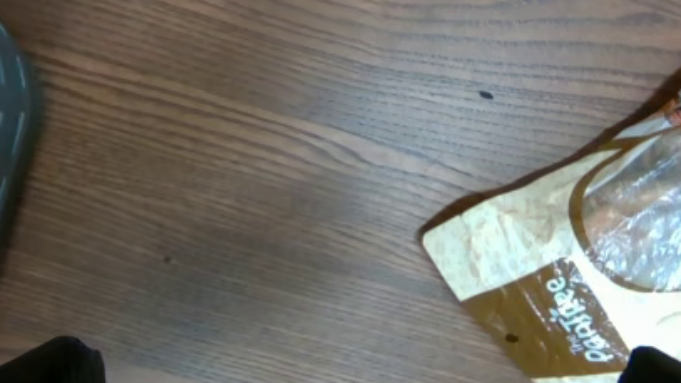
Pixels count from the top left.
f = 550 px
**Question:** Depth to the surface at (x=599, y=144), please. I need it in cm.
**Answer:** 31.9 centimeters

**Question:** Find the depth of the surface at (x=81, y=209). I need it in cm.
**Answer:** 30.5 centimeters

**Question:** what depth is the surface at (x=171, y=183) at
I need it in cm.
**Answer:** 30.7 centimeters

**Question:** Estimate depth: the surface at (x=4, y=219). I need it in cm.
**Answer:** 28.8 centimeters

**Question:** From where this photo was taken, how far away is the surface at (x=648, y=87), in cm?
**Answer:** 31.8 centimeters

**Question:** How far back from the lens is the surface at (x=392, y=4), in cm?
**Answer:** 30.4 centimeters

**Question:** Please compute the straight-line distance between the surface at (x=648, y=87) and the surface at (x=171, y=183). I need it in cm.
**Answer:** 28.6 centimeters

